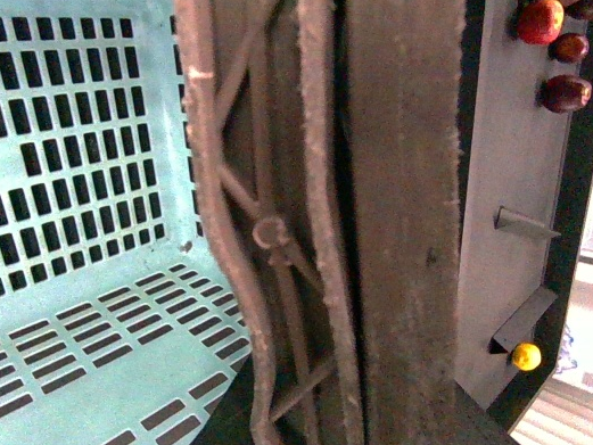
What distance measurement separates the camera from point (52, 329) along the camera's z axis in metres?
0.296

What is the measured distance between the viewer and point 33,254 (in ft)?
0.968

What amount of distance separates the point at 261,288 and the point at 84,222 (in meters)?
0.279

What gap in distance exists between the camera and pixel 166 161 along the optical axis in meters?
0.346

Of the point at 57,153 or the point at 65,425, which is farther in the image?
the point at 57,153

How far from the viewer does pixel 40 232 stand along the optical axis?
11.61 inches

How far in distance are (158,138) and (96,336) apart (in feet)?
0.483

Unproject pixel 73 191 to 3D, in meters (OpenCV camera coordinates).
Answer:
(-0.151, -0.021, 0.304)

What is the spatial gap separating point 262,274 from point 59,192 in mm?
273

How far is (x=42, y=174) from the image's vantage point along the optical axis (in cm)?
28.8

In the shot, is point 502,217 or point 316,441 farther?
point 502,217

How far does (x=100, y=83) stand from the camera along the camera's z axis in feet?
0.980

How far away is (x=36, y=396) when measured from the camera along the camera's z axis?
24.5 centimetres

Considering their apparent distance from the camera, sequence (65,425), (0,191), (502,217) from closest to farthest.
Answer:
1. (65,425)
2. (0,191)
3. (502,217)

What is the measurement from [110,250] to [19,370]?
101mm

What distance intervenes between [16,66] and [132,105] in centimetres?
7.4

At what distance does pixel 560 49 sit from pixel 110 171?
0.959 m

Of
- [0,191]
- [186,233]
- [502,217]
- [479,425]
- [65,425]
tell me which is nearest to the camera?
[479,425]

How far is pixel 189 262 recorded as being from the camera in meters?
0.375

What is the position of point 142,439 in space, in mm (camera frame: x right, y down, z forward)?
(-79, 112, 229)

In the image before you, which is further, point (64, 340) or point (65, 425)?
point (64, 340)

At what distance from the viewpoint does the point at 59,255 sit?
30.7 centimetres

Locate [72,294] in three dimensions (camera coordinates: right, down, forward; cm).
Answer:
(-15.9, 5.1, 31.6)
